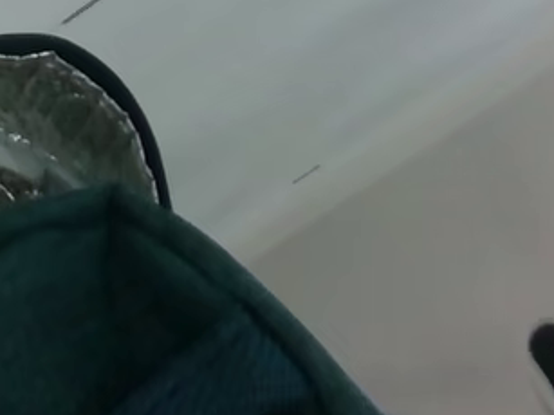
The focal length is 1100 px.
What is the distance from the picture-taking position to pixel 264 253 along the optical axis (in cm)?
179.5

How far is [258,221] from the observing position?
1.54m

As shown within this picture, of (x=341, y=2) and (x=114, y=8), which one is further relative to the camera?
(x=341, y=2)

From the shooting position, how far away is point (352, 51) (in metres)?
1.08

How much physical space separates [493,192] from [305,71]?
78.4cm

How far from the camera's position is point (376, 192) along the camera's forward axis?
1.79 meters

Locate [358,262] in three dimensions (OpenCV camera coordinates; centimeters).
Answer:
(12.9, 8.7, 178.9)

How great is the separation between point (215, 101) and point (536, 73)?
2.855 feet

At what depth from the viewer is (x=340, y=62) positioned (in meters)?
1.09

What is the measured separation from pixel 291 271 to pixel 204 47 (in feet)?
3.19

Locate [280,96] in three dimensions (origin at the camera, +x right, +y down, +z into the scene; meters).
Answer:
(0.004, -0.109, 1.081)

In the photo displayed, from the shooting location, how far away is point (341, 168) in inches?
60.89

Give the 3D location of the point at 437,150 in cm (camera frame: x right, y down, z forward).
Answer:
(25.4, -9.2, 177.8)

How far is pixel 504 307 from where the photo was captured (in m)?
1.76

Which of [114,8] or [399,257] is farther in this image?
[399,257]

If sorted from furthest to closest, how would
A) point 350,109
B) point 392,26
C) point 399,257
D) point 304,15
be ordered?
1. point 399,257
2. point 350,109
3. point 392,26
4. point 304,15

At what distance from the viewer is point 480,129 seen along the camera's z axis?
177.0 cm

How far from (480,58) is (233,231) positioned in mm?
403

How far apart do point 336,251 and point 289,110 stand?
0.68 m

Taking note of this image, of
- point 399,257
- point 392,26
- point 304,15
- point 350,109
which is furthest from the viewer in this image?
point 399,257

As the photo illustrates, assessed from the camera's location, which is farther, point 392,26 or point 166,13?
point 392,26

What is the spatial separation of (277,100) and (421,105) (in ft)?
1.41

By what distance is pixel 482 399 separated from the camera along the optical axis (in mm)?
1755
